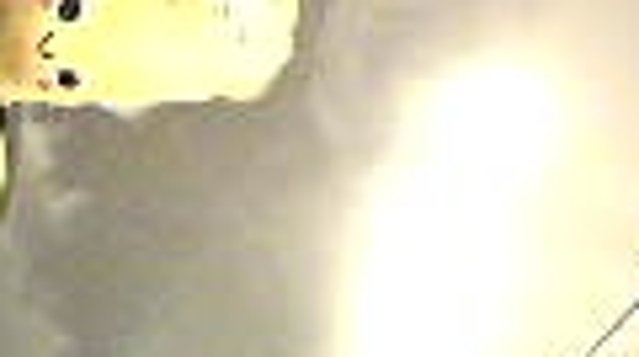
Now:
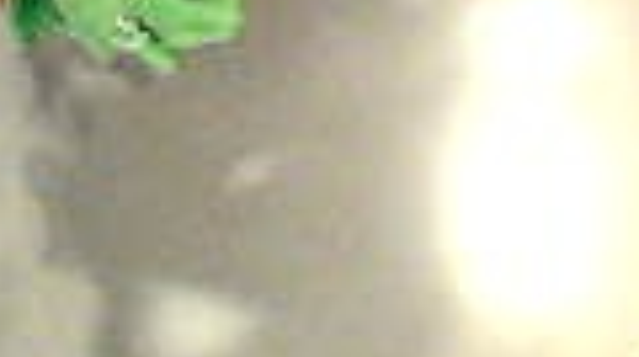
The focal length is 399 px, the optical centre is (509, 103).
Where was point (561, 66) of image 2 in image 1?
[565, 15]
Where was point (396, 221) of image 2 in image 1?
[417, 59]
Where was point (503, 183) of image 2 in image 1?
[502, 76]
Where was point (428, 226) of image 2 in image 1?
[438, 77]
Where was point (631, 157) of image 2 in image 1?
[597, 113]
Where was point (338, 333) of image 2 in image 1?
[325, 136]
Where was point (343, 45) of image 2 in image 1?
out of view
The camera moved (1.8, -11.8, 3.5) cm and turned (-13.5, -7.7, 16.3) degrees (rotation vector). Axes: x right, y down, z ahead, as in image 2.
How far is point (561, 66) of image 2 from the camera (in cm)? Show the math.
Match in image 1: (565, 15)
Lens distortion: small
Corrected for the turn = (565, 15) rotated by (13.5, 7.7, -16.3) degrees = (583, -116)
Disparity in y = -116 - 66 = -182 px
Pixels from centre = -116 - 103 = -219 px
Depth = (focal length * move down - pixels from centre * move ahead) / disparity = (399 * (-11.8) - (-219) * 3.5) / (-182) = (-4708.2 - (-766.5)) / (-182) = -3941.7 / (-182) = 21.7 cm
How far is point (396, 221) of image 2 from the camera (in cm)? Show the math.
Match in image 1: (417, 59)
Lens distortion: small
Corrected for the turn = (417, 59) rotated by (13.5, 7.7, -16.3) degrees = (446, -16)
Disparity in y = -16 - 221 = -237 px
Pixels from centre = -16 - 103 = -119 px
Depth = (focal length * move down - pixels from centre * move ahead) / disparity = (399 * (-11.8) - (-119) * 3.5) / (-237) = (-4708.2 - (-416.5)) / (-237) = -4291.7 / (-237) = 18.1 cm
